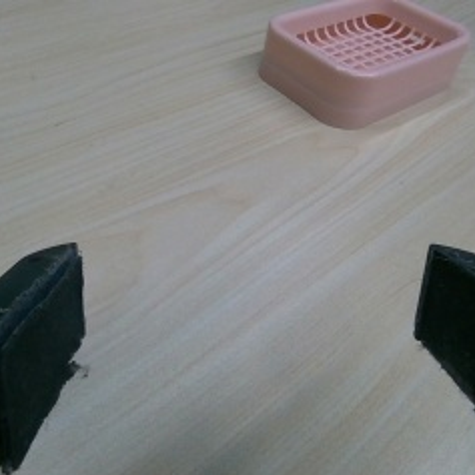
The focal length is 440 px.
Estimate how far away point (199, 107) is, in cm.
26.0
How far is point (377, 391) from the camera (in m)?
0.159
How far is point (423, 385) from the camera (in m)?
0.161
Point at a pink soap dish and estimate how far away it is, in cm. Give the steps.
Location: (361, 55)
Edges: (261, 64), (457, 64)
Apparent size = 457 − 261 = 196 px
Real size ≈ 12.4 cm
Distance from the camera = focal length × real size ÷ apparent size = 440 × 12.4 ÷ 196 = 27.8 cm
